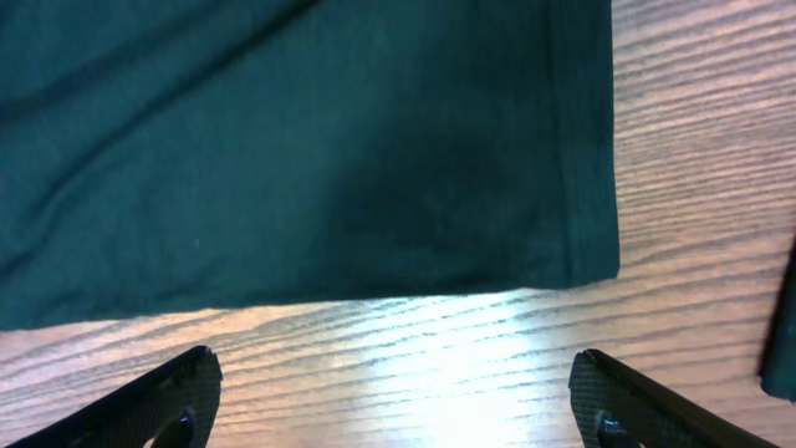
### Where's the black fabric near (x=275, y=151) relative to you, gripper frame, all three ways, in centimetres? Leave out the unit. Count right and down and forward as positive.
[-4.9, -2.9, 8.9]

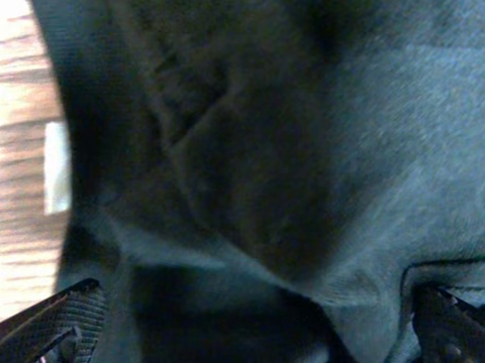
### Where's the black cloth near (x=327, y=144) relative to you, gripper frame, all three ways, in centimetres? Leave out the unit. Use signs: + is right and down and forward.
[1.7, -4.5, 0.5]

